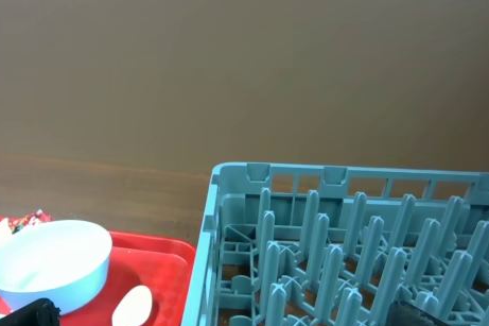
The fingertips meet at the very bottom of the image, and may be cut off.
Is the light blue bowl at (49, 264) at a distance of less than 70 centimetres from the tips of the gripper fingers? Yes
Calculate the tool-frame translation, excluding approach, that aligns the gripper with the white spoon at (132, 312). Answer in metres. Left by 0.085 metres; down by 0.167 metres
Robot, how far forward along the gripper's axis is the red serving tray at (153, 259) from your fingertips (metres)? About 0.267 metres
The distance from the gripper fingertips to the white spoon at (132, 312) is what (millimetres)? About 255 millimetres
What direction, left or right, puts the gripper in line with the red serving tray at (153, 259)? Left
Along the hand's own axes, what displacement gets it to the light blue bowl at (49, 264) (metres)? Left by 0.195 metres; down by 0.164 metres; forward by 0.241 metres
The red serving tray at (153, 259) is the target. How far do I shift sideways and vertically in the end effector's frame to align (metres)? Left by 0.083 metres; down by 0.175 metres
